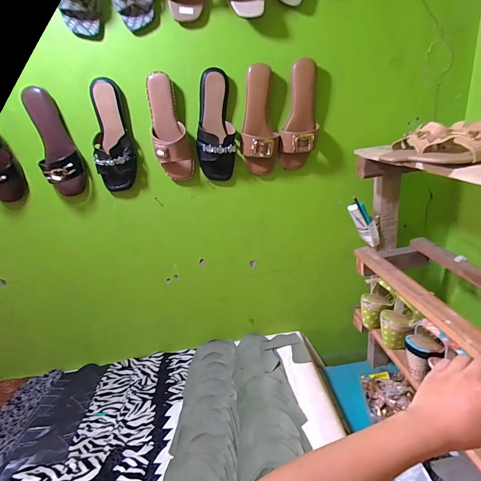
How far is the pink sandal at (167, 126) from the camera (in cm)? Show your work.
Opposite edges: (151, 72), (182, 181)
True span ≈ 26.6 cm
Span in pixels = √((182 - 151)² + (181 - 72)²) = 113 px
Focal length ≈ 310 px
Distance from the camera = focal length · true span / span in pixels = 310 · 26.6 / 113 = 73.0 cm
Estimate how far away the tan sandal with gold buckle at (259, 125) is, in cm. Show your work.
Opposite edges: (260, 63), (259, 175)
True span ≈ 27.2 cm
Span in pixels = √((260 - 259)² + (175 - 63)²) = 112 px
Distance from the camera = focal length · true span / span in pixels = 310 · 27.2 / 112 = 75.3 cm
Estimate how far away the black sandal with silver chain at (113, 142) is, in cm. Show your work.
Opposite edges: (107, 78), (115, 193)
True span ≈ 27.5 cm
Span in pixels = √((115 - 107)² + (193 - 78)²) = 115 px
Distance from the camera = focal length · true span / span in pixels = 310 · 27.5 / 115 = 74.1 cm
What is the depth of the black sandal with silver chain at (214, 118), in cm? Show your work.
Opposite edges: (212, 67), (218, 181)
True span ≈ 27.6 cm
Span in pixels = √((218 - 212)² + (181 - 67)²) = 114 px
Distance from the camera = focal length · true span / span in pixels = 310 · 27.6 / 114 = 75.1 cm
